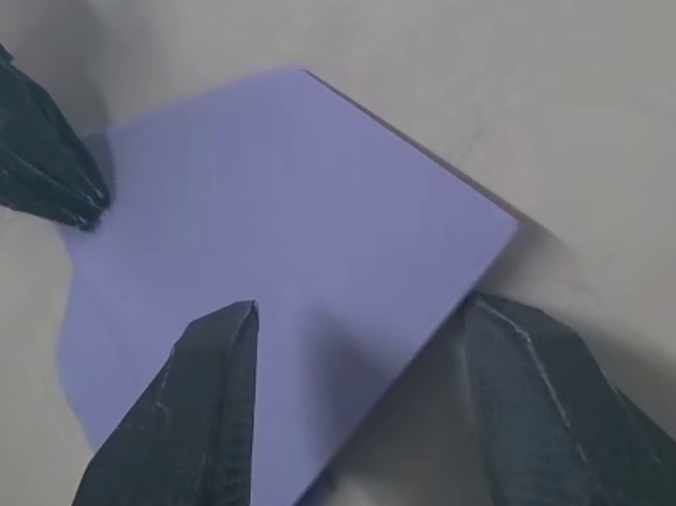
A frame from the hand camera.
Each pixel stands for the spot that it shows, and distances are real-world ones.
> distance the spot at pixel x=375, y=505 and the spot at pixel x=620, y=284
Approx. 1.9 inches
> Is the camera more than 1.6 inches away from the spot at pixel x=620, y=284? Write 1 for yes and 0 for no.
1
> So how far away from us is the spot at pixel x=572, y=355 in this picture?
Approx. 3.0 inches
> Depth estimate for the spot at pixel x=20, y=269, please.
Approx. 7.1 inches
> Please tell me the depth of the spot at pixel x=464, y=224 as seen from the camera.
Approx. 4.1 inches
